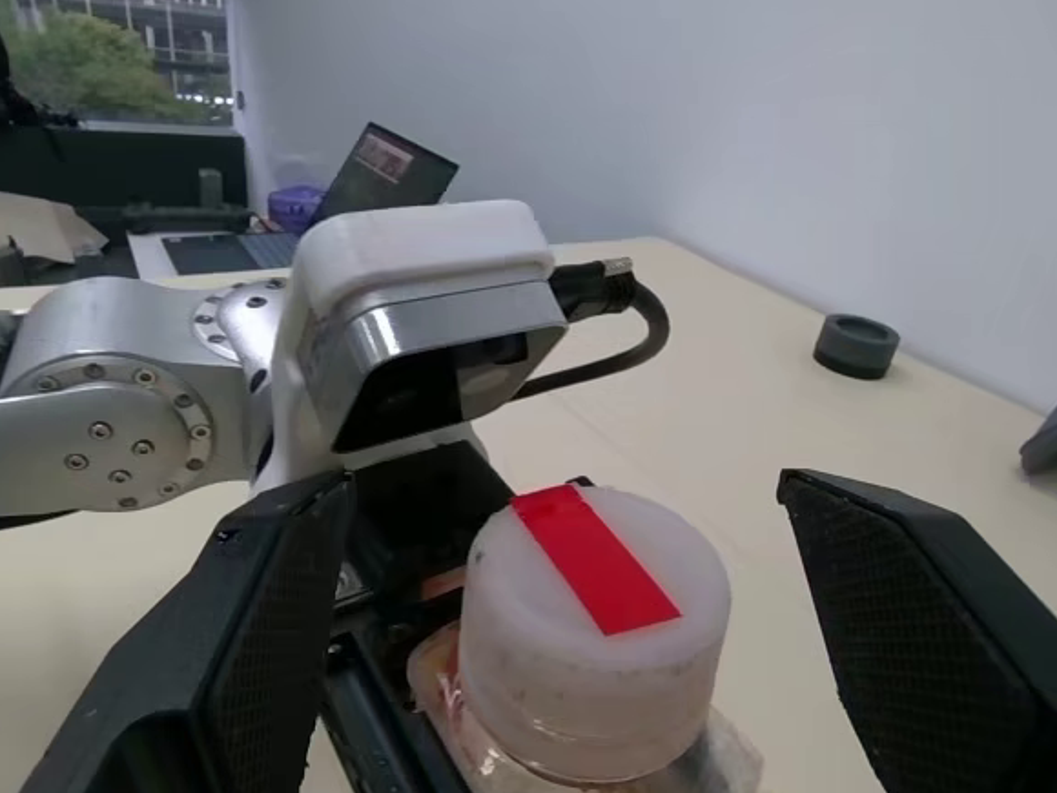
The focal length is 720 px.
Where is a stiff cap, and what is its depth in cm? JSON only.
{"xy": [596, 609], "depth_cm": 9.3}
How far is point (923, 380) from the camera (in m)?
0.599
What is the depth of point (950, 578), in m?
0.069
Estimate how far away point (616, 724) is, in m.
0.091
